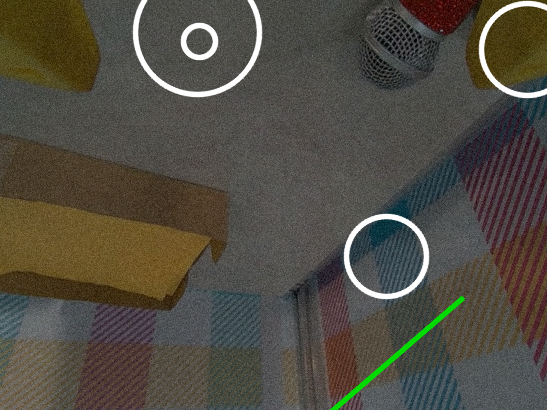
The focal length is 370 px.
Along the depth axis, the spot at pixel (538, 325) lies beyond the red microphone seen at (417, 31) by 10 cm.
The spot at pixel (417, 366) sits 41 cm from the camera.
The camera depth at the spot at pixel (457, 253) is 38 cm.
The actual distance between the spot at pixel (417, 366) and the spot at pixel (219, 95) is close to 36 cm.
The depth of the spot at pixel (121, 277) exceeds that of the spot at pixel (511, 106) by 10 cm.
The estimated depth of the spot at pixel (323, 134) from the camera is 31 cm.
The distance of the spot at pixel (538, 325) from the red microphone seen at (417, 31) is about 26 cm.
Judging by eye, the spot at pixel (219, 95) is 28 cm from the camera.
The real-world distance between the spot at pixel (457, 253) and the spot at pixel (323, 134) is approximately 20 cm.
